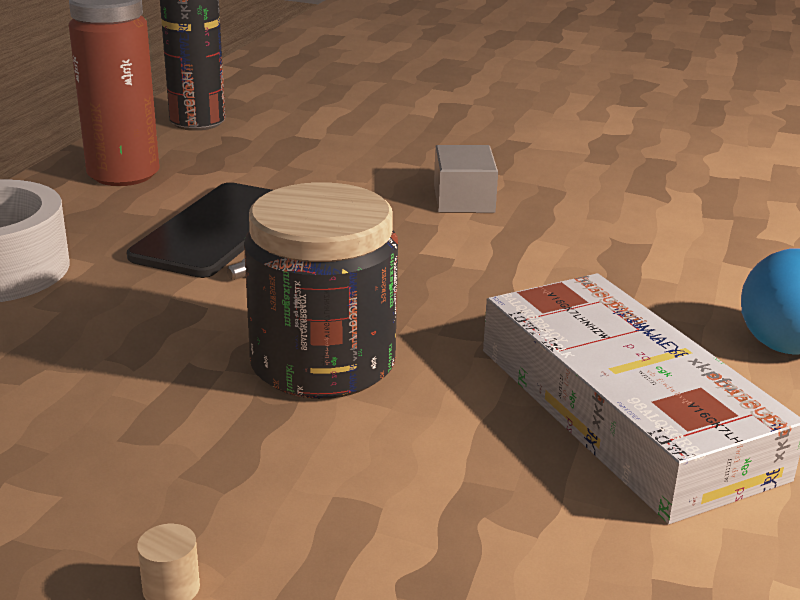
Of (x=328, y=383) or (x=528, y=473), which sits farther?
(x=328, y=383)

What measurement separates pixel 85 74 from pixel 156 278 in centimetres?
20.5

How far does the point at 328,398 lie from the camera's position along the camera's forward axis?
0.651 m

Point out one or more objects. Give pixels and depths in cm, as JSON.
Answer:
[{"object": "jar", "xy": [321, 289], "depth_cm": 60.9}, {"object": "block", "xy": [465, 179], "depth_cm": 87.6}]

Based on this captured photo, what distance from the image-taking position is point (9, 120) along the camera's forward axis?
10.775 ft

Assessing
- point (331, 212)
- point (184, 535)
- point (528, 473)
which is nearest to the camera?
point (184, 535)

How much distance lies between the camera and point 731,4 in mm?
1539

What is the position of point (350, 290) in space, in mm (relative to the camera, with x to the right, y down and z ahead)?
(-27, -5, 614)

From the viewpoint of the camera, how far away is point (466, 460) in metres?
0.601

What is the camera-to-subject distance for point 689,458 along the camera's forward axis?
541 millimetres

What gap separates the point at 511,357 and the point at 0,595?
1.034ft

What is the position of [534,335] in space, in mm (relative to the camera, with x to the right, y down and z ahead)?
(78, 21, 643)

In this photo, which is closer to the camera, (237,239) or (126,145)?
(237,239)

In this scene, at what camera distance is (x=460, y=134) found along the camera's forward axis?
1.053 metres

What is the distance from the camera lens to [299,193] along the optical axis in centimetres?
65.3

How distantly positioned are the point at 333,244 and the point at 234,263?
0.219m

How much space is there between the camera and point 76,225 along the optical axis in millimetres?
855

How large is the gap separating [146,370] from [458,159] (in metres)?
0.336
